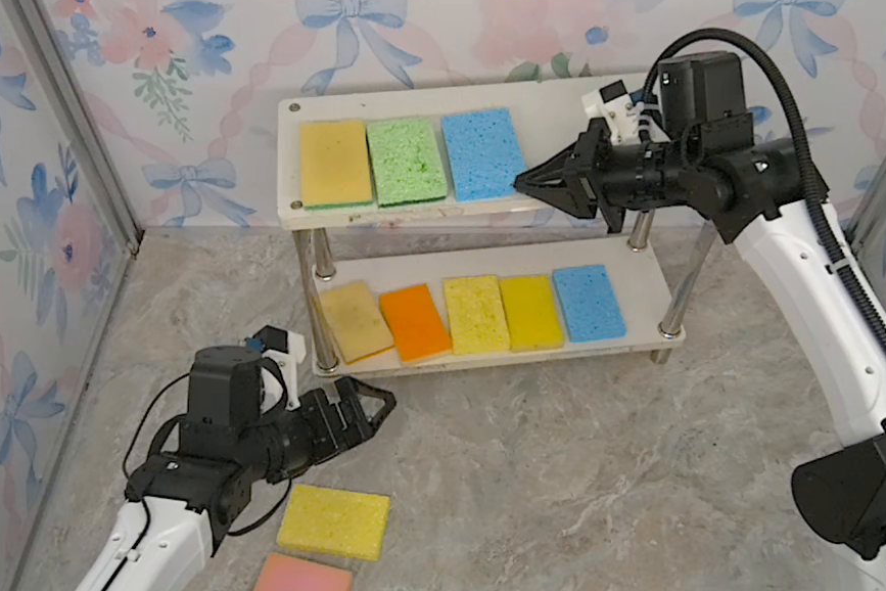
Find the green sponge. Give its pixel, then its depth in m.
(406, 153), 0.795 m
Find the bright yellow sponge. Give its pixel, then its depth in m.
(529, 300), 1.045 m
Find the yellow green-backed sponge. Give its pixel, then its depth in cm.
(336, 162), 79.2 cm
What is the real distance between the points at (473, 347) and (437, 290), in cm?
11.0
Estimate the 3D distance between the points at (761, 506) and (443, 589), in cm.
40.5
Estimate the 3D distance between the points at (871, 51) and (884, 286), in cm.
38.7
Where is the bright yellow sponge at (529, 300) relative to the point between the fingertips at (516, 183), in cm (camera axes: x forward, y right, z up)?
27.0, 4.1, -11.4
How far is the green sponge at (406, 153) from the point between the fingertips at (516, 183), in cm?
12.0
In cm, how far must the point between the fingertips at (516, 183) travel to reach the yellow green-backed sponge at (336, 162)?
18.8
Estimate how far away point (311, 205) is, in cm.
76.4
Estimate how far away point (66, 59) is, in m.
1.018
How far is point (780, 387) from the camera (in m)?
1.060
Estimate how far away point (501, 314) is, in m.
1.027
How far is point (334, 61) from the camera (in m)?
1.039
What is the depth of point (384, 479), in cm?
96.5
